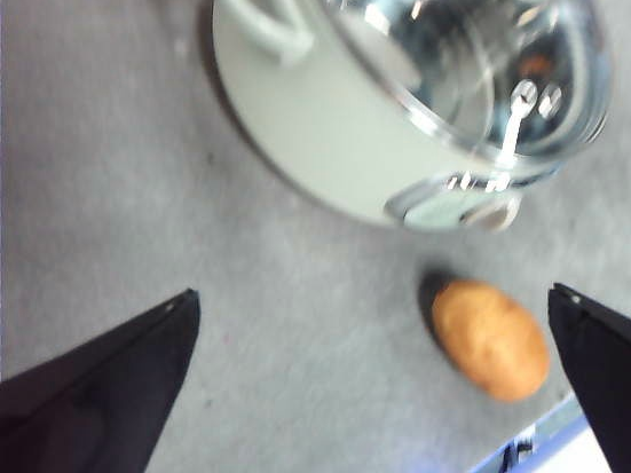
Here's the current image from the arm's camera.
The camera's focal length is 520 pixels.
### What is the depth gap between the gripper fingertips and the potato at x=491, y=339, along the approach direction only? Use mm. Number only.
188

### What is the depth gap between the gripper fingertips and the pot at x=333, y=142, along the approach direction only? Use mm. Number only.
157

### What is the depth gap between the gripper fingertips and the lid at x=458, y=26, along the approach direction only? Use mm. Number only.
339

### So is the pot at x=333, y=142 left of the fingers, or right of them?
left

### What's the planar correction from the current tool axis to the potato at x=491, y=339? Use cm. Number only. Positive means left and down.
(-8.1, 14.5)

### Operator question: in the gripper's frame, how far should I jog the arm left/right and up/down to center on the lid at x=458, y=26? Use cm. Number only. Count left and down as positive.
(-6.9, -5.4)

